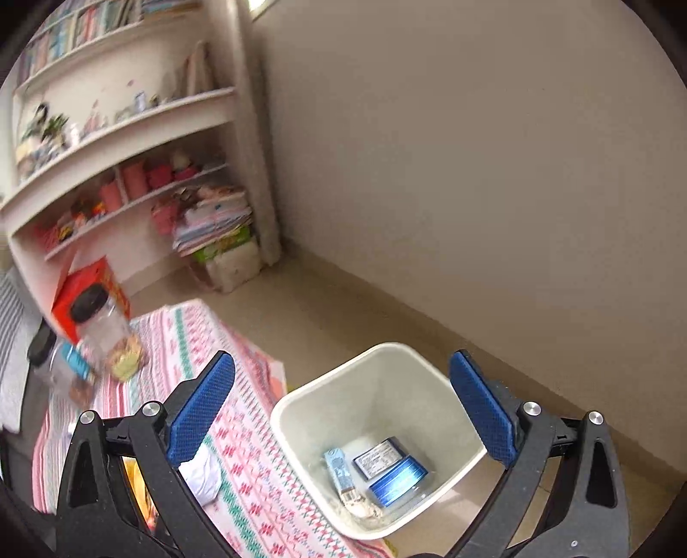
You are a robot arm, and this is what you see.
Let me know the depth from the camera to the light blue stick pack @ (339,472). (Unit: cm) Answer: approximately 37.9 centimeters
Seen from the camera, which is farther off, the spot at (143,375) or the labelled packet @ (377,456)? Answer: the labelled packet @ (377,456)
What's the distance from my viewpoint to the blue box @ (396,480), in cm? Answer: approximately 36.4 centimeters
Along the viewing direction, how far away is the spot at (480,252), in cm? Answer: approximately 46.7 centimeters
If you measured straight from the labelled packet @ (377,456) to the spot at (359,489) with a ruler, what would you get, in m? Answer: approximately 0.076 meters
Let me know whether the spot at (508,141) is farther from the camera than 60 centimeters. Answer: no
